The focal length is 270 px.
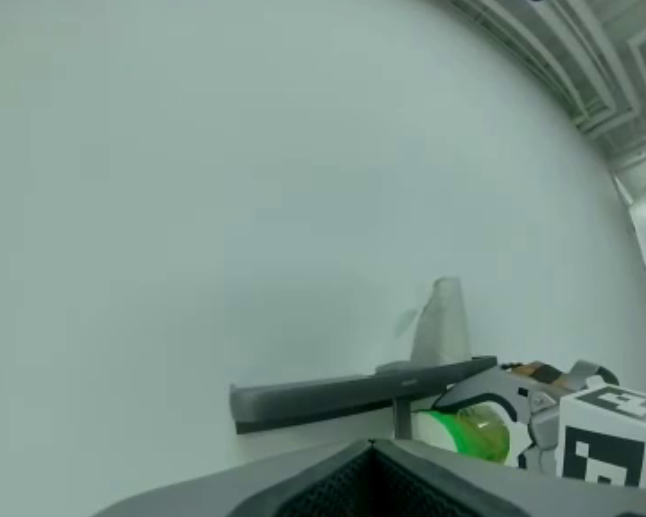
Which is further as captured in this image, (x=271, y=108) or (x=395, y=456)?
(x=271, y=108)

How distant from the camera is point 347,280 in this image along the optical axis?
0.33 m

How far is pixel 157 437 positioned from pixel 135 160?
0.29m

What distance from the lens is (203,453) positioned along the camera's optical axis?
0.21 metres

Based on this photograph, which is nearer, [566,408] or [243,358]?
[566,408]

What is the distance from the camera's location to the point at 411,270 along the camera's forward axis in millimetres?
370

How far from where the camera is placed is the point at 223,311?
0.883ft

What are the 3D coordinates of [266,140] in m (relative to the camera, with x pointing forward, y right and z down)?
(0.361, -0.077, -0.157)

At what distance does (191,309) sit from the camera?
259 millimetres

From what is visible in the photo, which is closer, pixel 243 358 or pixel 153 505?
pixel 153 505

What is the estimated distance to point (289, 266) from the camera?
1.016 ft

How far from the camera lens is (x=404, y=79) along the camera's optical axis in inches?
21.82

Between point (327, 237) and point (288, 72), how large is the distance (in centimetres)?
30.5

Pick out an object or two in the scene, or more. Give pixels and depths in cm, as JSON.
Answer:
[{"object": "holder", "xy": [331, 395], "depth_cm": 17.8}]

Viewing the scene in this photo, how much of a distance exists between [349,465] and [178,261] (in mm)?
260

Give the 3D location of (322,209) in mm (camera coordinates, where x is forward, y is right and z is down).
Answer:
(352, -2, -64)

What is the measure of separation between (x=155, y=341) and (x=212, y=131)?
258 mm

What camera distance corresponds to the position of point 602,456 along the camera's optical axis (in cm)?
7.4
